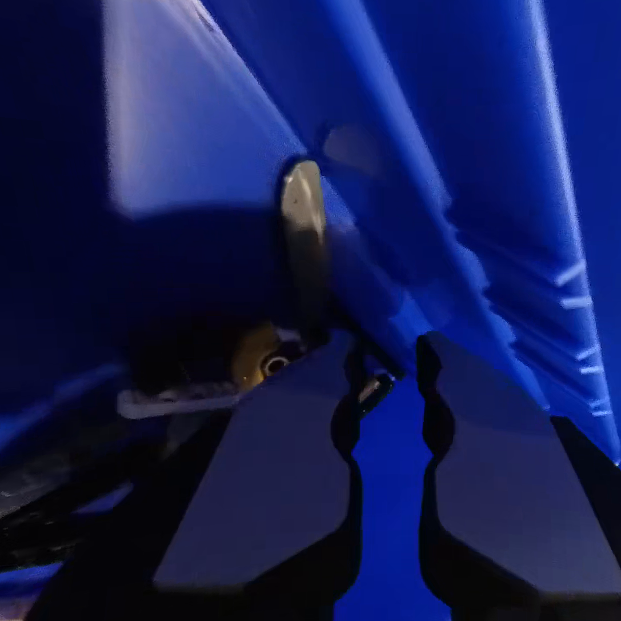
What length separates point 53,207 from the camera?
10.3 cm

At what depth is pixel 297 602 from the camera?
6.5cm

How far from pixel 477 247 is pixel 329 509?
0.167 feet

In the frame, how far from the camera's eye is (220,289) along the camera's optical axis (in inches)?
4.94

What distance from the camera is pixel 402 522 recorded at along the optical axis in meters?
0.142

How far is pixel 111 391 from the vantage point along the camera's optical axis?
4.98 inches

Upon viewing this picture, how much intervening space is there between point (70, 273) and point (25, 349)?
2.0 cm

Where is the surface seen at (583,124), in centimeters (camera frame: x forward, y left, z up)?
(4.2, -2.6, 1.7)

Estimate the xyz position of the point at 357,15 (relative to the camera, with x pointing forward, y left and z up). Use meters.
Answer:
(0.057, -0.006, 0.033)

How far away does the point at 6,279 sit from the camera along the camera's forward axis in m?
0.106

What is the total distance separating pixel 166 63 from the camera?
9.9 centimetres

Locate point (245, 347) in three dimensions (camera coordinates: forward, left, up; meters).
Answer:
(0.133, 0.016, -0.012)

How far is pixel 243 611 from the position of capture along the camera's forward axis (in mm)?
60

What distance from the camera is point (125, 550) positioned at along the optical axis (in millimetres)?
69
